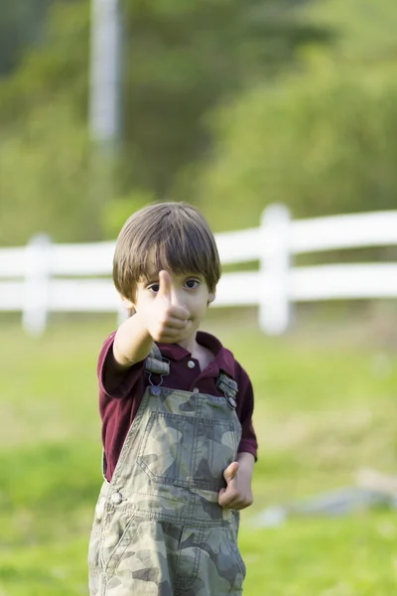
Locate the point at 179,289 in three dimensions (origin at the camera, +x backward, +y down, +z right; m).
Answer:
(-2.44, -0.02, -0.04)

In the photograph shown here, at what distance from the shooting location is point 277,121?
16391 millimetres

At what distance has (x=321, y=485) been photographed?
6.07 metres

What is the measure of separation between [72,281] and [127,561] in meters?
12.2

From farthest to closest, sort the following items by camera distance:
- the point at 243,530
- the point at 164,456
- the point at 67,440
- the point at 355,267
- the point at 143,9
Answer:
the point at 143,9, the point at 355,267, the point at 67,440, the point at 243,530, the point at 164,456

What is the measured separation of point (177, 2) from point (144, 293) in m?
28.4

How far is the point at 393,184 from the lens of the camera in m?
15.6

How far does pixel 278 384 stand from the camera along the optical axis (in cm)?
823

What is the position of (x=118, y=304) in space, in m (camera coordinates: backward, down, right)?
(-13.44, 0.08, -1.02)

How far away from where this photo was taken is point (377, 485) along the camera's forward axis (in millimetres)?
5508

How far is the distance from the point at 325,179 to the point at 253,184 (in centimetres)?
125

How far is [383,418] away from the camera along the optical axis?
7.08m

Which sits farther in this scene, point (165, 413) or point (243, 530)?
point (243, 530)

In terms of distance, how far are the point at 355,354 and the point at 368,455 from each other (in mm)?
2670

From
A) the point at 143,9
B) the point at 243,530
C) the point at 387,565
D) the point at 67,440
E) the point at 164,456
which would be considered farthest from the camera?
the point at 143,9

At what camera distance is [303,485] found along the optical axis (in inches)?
240

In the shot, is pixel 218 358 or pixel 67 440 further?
pixel 67 440

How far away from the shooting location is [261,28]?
29.5 m

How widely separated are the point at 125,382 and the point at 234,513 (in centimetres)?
47

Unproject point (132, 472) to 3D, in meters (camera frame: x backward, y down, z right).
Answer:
(-2.50, 0.41, -0.16)

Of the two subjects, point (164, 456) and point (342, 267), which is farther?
point (342, 267)

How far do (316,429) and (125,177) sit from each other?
15572mm

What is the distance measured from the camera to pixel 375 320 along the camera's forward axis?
37.6 ft
